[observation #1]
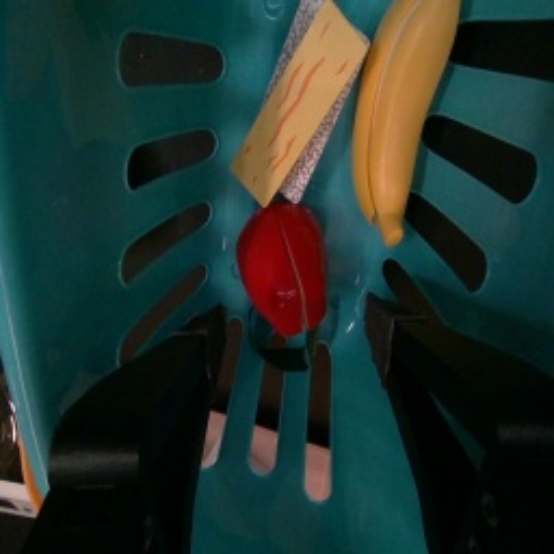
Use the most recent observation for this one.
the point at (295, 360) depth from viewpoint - 22.0 centimetres.
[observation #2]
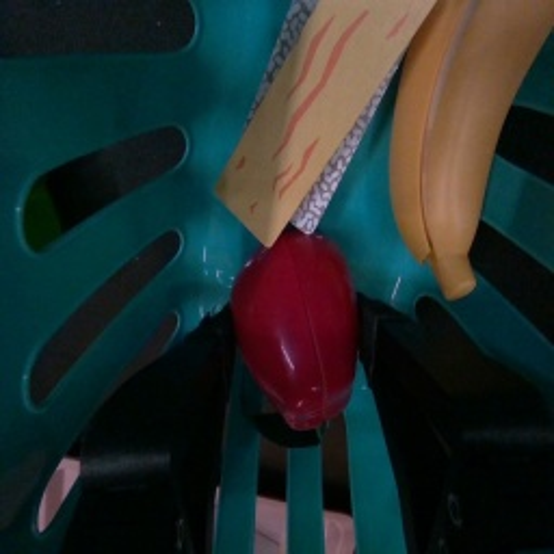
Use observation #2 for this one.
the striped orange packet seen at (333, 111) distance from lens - 11.1 centimetres.
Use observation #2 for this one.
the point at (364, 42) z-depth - 10.6 centimetres.
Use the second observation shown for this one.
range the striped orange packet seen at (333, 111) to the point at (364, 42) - 1.8 centimetres.
